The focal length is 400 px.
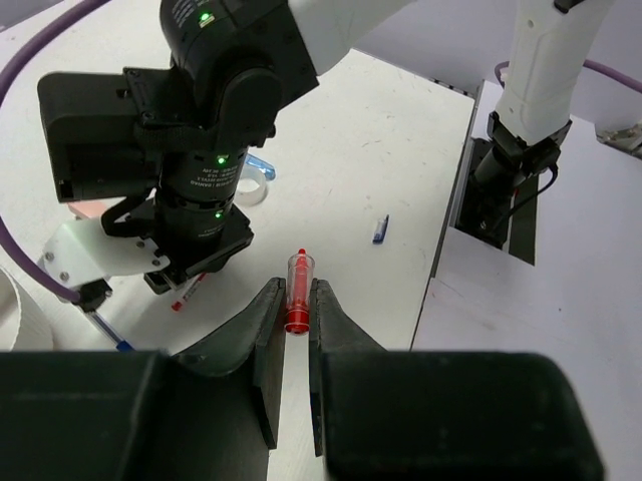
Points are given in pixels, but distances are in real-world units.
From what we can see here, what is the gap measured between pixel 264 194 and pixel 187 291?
15.9cm

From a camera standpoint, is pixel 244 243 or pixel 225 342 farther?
pixel 244 243

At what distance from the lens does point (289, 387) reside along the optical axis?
37.9 cm

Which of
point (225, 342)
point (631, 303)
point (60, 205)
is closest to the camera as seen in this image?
point (225, 342)

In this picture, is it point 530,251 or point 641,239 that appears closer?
point 530,251

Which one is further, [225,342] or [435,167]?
[435,167]

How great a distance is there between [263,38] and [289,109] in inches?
16.43

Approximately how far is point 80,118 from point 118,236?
114mm

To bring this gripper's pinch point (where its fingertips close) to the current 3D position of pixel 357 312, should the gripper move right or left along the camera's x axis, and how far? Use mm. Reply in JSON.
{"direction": "right", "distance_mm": 54}

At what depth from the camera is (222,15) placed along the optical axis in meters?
0.188

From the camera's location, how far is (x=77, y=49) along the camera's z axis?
1.912 feet

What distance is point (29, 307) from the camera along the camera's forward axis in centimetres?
30.2

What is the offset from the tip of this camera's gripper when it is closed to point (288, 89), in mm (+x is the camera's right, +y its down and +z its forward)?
(-9, -104, 74)

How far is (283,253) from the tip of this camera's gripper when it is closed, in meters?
0.311

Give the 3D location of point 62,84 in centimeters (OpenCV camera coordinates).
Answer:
(-12.8, -8.2, 19.9)

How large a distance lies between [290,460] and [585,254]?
1.603ft

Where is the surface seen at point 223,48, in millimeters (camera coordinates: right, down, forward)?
(-43, -94, 188)

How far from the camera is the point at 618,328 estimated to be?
1.618 feet

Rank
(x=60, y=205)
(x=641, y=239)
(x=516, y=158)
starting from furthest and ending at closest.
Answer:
(x=641, y=239) → (x=516, y=158) → (x=60, y=205)

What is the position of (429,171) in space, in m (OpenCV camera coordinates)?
(0.173, -0.107, 0.583)

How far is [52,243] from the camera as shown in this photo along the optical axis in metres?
0.273

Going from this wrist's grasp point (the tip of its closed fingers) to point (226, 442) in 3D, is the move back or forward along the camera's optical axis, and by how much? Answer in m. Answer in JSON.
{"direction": "back", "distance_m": 0.086}

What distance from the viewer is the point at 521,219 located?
1.858 ft

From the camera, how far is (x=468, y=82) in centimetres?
75.5

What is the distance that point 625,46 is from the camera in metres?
0.624

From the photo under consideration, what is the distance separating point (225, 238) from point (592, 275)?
0.500 meters
